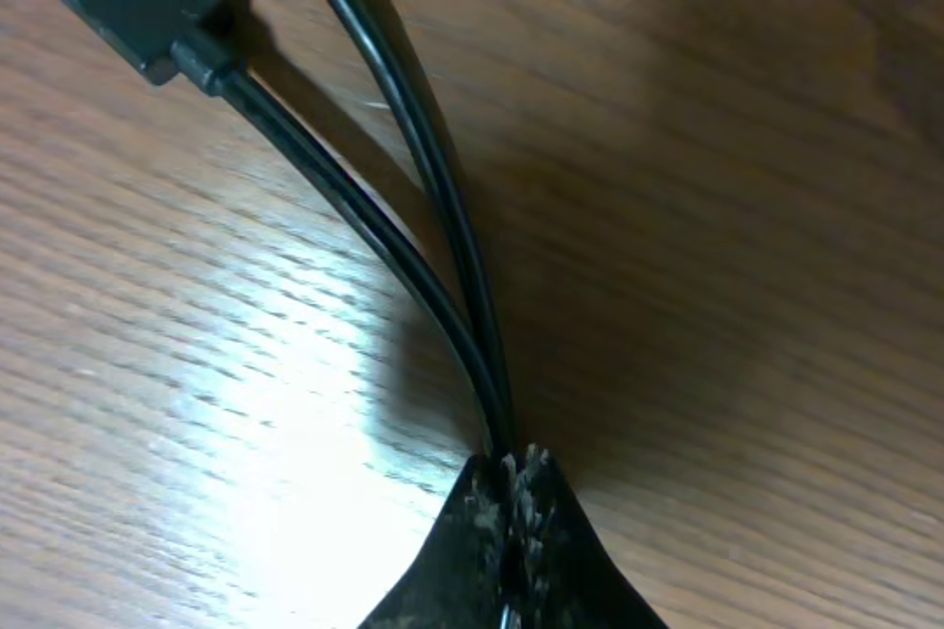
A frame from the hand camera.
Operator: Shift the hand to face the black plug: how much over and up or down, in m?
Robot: 0.044 to the left, then 0.074 up
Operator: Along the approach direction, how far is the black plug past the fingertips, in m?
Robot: 0.010
